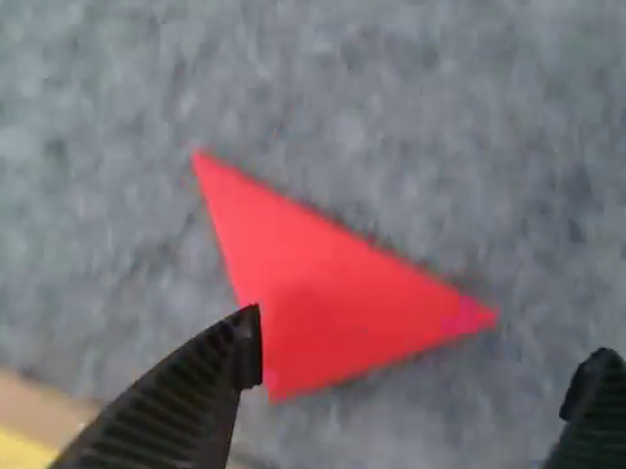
What distance is there between the point at (310, 116) and the red triangle located at (324, 299)? Roughly is fine. around 2 inches
What distance is there between the point at (303, 207) and the point at (599, 11)? Roughly is fine. around 4 inches
What distance is there between the point at (47, 190) and the point at (255, 313)? Roughly is fine. around 3 inches
